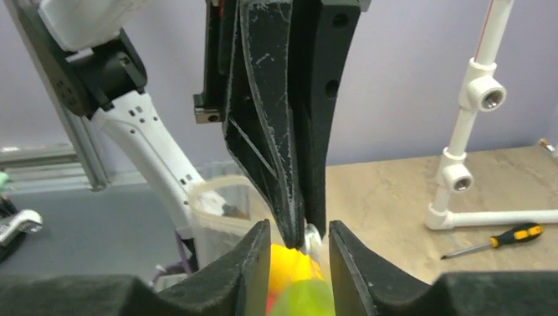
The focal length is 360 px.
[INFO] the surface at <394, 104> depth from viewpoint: 76.3 cm
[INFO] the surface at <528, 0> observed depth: 64.6 cm
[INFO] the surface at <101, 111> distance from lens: 44.0 cm
